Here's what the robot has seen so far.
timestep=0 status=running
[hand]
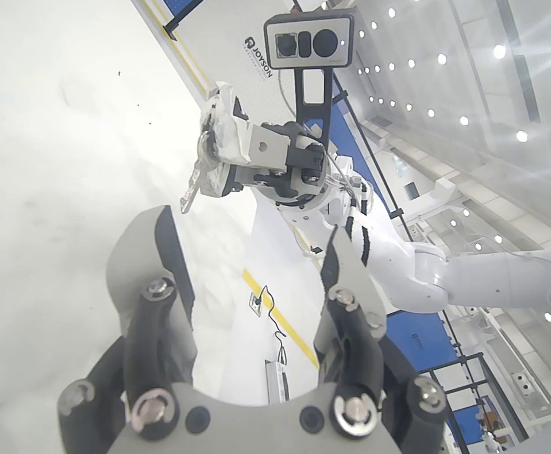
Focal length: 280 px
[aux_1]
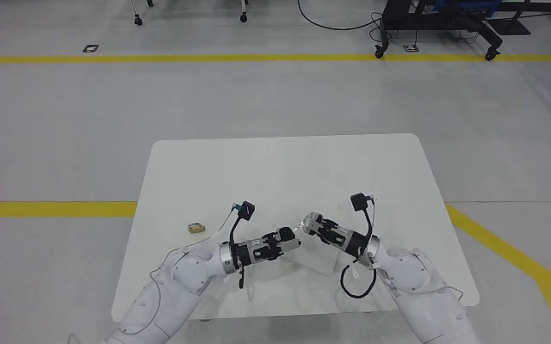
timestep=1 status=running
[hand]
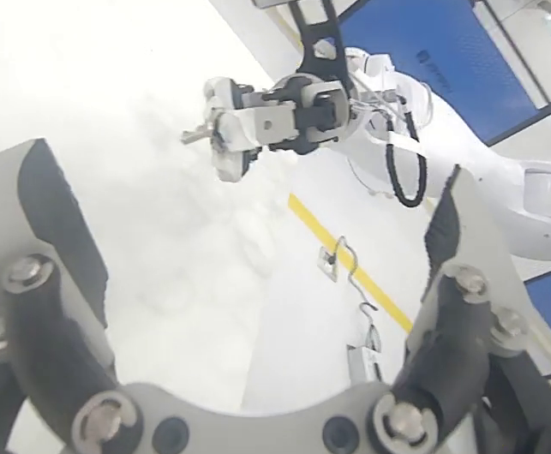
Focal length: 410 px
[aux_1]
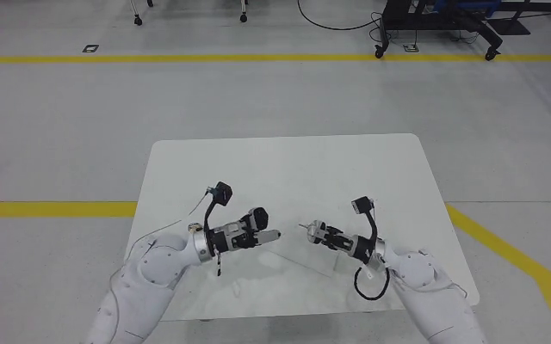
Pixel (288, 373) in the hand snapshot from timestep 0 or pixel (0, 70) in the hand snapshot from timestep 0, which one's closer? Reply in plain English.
Pixel (0, 70) in the hand snapshot from timestep 0, it seems.

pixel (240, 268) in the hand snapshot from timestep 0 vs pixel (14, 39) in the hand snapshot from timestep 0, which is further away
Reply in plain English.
The farther one is pixel (240, 268) in the hand snapshot from timestep 0.

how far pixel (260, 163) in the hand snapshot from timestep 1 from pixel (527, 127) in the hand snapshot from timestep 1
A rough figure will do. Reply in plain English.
Roughly 3.54 metres in a straight line.

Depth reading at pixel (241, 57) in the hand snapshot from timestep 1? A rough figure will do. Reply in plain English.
The depth is 0.62 metres.

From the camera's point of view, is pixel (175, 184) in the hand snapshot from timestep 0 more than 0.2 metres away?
Yes

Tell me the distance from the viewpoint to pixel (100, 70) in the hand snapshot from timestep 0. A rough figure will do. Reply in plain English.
It's roughly 0.31 metres from the lens.

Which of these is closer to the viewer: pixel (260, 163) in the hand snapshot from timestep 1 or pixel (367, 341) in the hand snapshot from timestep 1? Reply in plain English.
The closer one is pixel (260, 163) in the hand snapshot from timestep 1.

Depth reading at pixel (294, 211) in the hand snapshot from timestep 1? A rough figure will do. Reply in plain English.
Pixel (294, 211) in the hand snapshot from timestep 1 sits about 1.98 metres away.

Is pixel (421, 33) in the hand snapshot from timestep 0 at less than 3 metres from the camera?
No

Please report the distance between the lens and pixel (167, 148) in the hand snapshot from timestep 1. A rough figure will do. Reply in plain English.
About 0.39 metres from the camera.

